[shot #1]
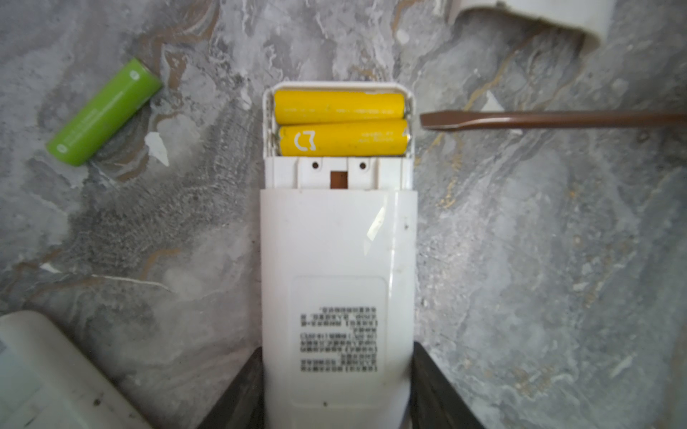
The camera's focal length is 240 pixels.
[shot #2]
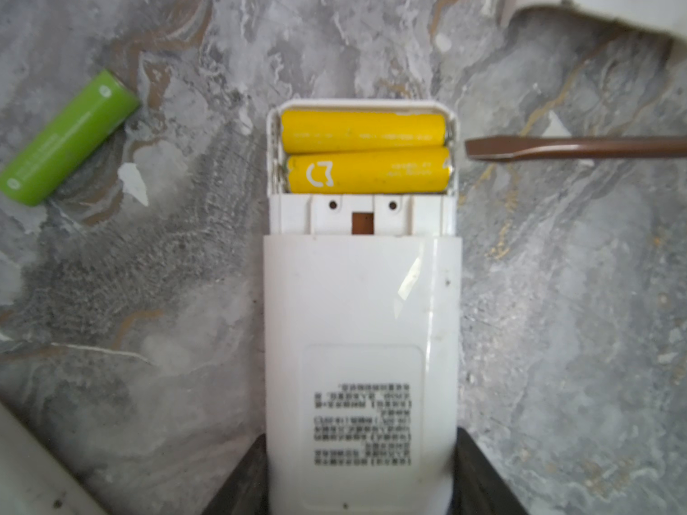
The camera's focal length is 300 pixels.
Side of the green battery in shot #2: left.
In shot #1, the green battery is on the left.
